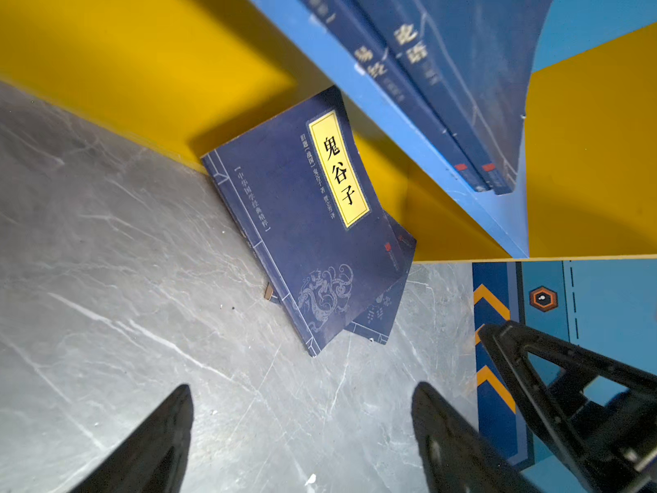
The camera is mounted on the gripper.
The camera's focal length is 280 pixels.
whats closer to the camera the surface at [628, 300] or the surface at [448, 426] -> The surface at [448, 426] is closer.
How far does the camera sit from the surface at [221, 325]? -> Approximately 20.2 centimetres.
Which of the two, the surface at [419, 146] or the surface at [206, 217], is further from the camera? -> The surface at [206, 217] is the more distant one.
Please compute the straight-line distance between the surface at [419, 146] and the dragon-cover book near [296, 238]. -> roughly 11.9 centimetres
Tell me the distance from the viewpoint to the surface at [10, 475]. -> Roughly 12.0 centimetres from the viewpoint.
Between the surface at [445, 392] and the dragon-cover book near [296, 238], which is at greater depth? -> It's the surface at [445, 392].
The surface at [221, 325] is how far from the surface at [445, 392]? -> roughly 42.8 centimetres
